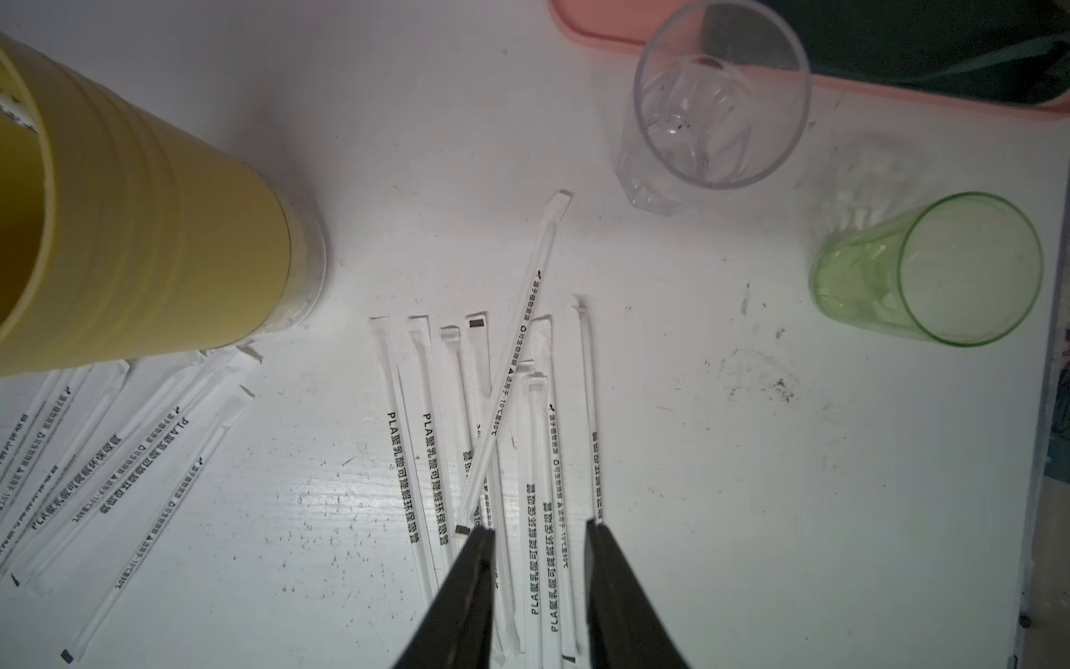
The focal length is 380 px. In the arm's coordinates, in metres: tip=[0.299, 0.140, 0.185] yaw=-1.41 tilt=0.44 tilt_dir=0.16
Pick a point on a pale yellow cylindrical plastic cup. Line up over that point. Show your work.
Pale yellow cylindrical plastic cup: pixel (151, 221)
Spot straight below the gripper: (539, 400)
Offset right in the picture ≈ -0.144 m
Offset up in the picture ≈ 0.087 m
Picture right, in the arm's axes = (cos(yaw), sin(yaw)) = (cos(-1.41), sin(-1.41)) = (0.160, -0.987)
Picture up, in the arm's axes = (-sin(yaw), cos(yaw)) = (0.987, 0.160)
Move = offset right * picture right + offset up * picture up = -0.144 * (0.160, -0.987) + 0.087 * (0.987, 0.160) = (0.063, 0.156) m
Target = tip + move = (0.299, 0.140) + (0.063, 0.156) = (0.362, 0.296) m
Length of the move = sqrt(0.063^2 + 0.156^2) = 0.168 m
Lined up to begin with (within 0.02 m)? 0.168 >= 0.02, so no
